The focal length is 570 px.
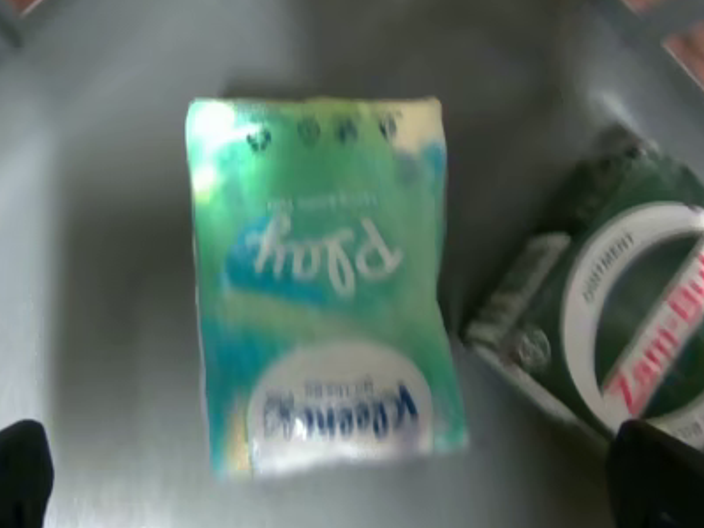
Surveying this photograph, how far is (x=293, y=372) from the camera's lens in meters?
0.110

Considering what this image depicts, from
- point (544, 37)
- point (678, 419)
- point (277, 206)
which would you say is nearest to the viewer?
point (277, 206)

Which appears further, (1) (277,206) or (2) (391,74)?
(2) (391,74)

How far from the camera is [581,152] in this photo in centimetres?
15.9

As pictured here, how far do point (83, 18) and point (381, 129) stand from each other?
0.236ft

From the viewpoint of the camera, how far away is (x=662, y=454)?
0.082 metres

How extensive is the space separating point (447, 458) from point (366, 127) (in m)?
0.087

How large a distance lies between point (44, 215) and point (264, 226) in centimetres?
5.8

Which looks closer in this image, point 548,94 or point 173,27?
point 173,27

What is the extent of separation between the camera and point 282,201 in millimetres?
111

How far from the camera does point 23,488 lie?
0.090 m

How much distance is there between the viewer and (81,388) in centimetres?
13.0

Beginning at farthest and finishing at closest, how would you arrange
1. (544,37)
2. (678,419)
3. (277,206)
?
(544,37)
(678,419)
(277,206)

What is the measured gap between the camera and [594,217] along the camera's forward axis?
0.136 meters

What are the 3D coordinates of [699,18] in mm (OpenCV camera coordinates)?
(82, -58, 137)

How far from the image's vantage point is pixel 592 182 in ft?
0.485

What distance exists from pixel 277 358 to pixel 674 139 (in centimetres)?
12.6

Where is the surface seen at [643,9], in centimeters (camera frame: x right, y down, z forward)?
(7.4, -6.5, 14.6)

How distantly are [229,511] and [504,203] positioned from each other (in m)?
0.105

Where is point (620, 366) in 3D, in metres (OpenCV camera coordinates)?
(0.061, 0.024, 0.134)

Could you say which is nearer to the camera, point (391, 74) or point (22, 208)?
point (22, 208)

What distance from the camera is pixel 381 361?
114 millimetres

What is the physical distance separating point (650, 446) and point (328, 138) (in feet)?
0.249
